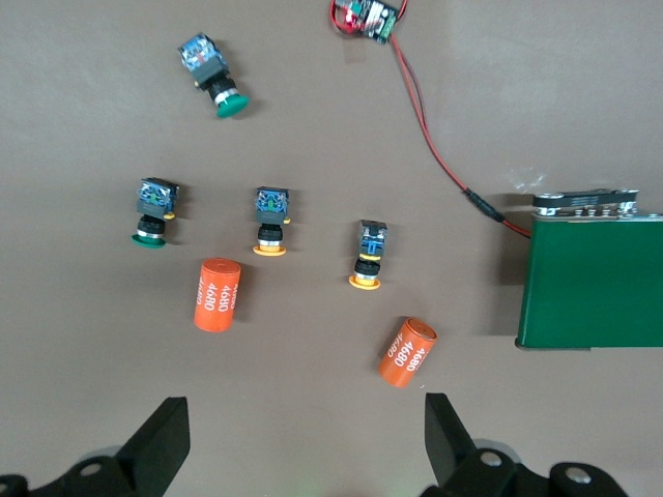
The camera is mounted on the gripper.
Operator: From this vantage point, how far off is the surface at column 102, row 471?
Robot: 10.2 centimeters from the camera.
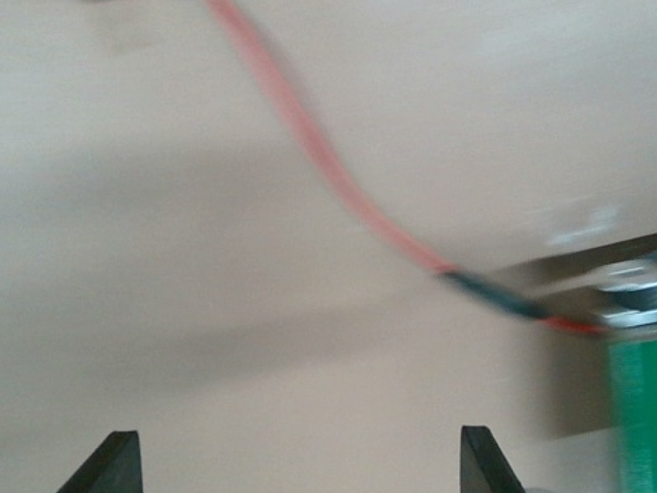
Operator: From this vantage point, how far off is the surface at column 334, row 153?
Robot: 27.3 centimeters from the camera.
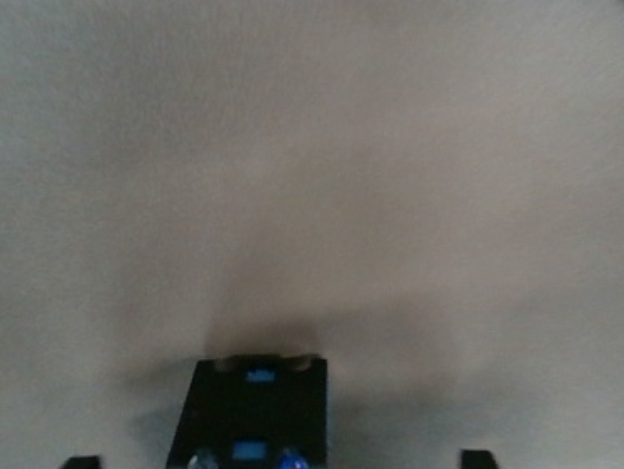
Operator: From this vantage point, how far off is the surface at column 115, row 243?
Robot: 13.5 centimeters from the camera.
